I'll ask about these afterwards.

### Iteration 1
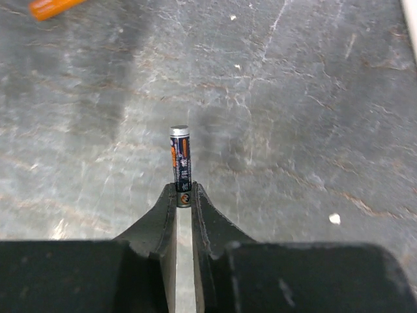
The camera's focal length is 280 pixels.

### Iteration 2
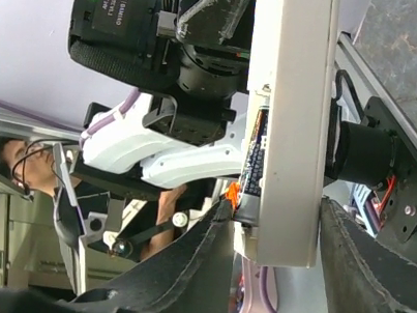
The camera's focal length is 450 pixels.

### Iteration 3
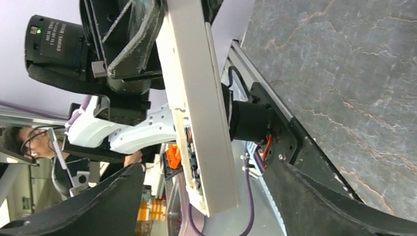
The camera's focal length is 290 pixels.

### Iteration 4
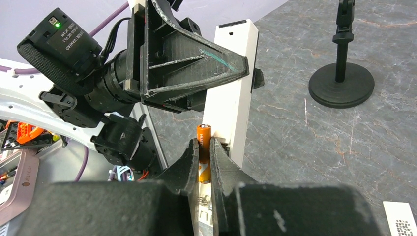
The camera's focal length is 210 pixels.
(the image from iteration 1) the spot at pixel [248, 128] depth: 17.1 cm
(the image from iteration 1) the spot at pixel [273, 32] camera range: 15.8 cm
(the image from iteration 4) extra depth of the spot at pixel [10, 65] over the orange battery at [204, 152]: 15.9 cm
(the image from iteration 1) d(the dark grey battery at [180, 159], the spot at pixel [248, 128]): 5.5 cm
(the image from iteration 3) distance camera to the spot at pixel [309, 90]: 39.4 cm
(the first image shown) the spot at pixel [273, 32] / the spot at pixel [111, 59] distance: 9.4 cm
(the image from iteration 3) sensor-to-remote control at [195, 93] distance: 14.5 cm
